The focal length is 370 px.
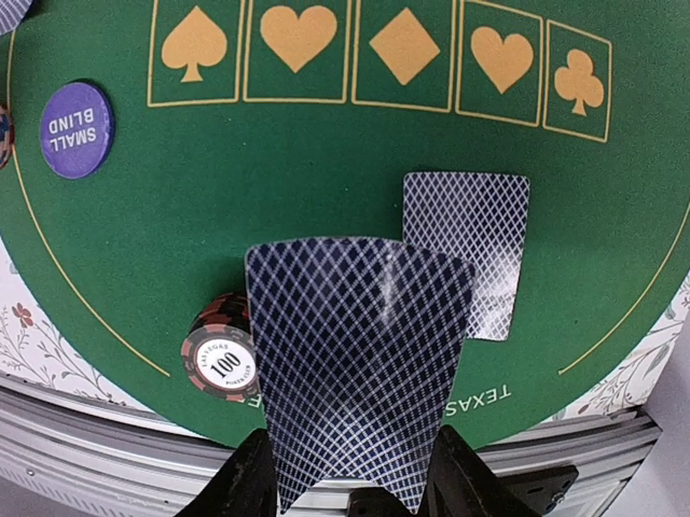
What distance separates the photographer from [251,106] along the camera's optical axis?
14.2cm

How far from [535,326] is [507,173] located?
88mm

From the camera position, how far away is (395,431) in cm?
9.3

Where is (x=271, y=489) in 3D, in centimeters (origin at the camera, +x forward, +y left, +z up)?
(8.6, 2.1, -6.4)

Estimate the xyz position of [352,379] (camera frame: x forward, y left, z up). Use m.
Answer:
(0.090, -0.001, -0.031)

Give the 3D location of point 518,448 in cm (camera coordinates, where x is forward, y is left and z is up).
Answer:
(23.6, -13.2, -14.8)

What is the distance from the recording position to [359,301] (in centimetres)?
8.4

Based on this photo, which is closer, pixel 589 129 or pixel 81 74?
pixel 81 74

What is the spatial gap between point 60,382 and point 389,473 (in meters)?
0.228

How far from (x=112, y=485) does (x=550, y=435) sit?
0.362 meters

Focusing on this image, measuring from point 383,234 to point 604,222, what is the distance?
125 millimetres

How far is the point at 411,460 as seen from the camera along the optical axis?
9.3 centimetres

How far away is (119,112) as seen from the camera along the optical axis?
137 mm

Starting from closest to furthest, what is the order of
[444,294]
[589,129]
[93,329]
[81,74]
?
1. [444,294]
2. [81,74]
3. [589,129]
4. [93,329]

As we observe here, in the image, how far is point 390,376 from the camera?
89 millimetres

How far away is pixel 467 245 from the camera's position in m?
0.159

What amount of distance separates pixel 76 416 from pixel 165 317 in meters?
0.150

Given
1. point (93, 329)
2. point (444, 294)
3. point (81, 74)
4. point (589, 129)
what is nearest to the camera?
point (444, 294)

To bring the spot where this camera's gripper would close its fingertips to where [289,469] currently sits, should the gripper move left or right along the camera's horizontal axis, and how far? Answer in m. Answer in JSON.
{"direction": "left", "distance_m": 0.017}

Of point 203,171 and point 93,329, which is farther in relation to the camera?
point 93,329

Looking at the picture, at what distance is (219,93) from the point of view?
0.139 meters

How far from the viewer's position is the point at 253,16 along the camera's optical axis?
0.421 ft

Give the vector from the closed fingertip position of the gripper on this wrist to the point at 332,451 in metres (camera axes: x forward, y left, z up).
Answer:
(0.002, 0.005, -0.004)

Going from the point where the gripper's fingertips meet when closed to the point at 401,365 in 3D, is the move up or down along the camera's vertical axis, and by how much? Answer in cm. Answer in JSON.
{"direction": "up", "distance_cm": 2.5}

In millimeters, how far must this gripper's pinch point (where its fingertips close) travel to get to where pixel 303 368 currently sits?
29

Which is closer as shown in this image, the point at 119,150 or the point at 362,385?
the point at 362,385

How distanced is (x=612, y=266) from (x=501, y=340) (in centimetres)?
8.2
